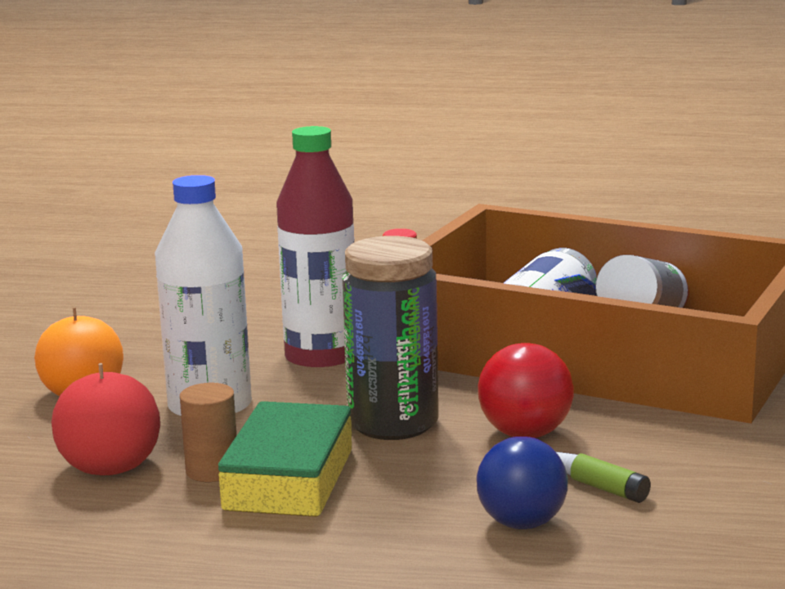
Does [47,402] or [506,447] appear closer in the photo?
[506,447]

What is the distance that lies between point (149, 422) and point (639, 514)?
32.6 centimetres

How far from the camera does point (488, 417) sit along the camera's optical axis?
41.24 inches

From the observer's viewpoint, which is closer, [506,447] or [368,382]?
[506,447]

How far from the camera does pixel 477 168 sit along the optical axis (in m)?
1.747

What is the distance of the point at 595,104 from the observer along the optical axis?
2041 millimetres

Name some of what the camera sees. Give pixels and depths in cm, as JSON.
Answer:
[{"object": "jar", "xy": [391, 337], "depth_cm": 103.1}]

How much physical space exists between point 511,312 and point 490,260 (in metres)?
0.214

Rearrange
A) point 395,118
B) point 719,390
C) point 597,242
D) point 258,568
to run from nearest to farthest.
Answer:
point 258,568, point 719,390, point 597,242, point 395,118

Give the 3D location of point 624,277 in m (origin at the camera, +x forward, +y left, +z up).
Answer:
(1.142, -0.175, 0.013)

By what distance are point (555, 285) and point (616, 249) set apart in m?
0.115

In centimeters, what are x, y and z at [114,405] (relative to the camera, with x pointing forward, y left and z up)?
(99.2, 18.2, -7.3)

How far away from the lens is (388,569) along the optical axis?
89.6 cm

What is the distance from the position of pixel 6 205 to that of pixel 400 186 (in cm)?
43.3

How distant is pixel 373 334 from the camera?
1.033 meters

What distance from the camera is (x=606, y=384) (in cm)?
111.8

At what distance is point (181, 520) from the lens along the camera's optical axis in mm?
960

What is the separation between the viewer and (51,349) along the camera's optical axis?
1.117 m
